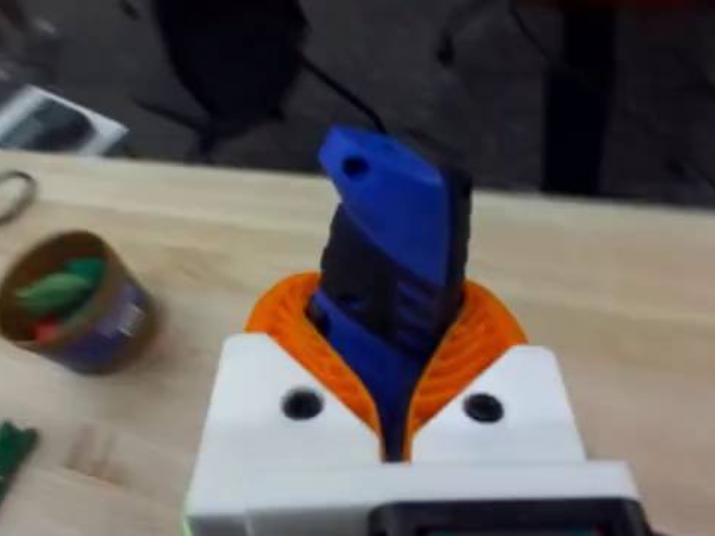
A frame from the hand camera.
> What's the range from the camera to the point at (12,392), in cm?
The point at (12,392) sits about 65.2 centimeters away.
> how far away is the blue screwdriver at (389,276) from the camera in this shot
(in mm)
147 millimeters.
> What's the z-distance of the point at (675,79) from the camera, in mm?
It's 1897 millimeters away.
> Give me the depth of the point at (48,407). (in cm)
Approximately 62.7 centimeters.
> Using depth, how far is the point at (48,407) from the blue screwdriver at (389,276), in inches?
Best guess: 24.3 inches.
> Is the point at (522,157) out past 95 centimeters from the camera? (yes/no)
Yes
